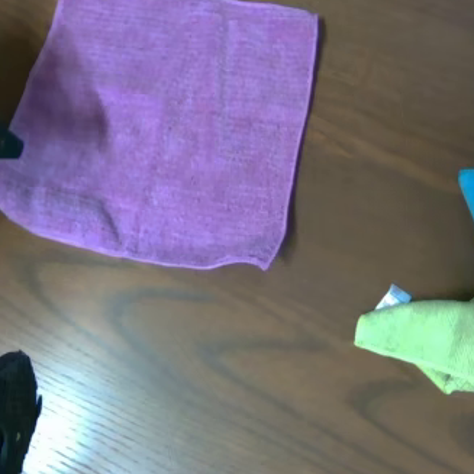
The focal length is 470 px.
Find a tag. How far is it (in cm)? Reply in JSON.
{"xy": [397, 296], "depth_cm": 43.1}
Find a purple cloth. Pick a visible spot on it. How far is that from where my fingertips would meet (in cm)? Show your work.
Where the fingertips would meet: at (255, 386), depth ≈ 9.5 cm
Purple cloth: at (160, 121), depth ≈ 48.5 cm
Ahead = object depth - fingertip depth = 48.5 - 9.5 = 39.0 cm
Right of the fingertips ≈ -9.9 cm
Down from the fingertips ≈ -13.0 cm
Distance = √(ahead² + right² + down²) = √(39.0² + (-9.9)² + (-13.0)²) = 42.3 cm
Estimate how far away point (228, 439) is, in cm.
40.5
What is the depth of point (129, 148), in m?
0.476
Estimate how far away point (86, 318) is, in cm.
43.5
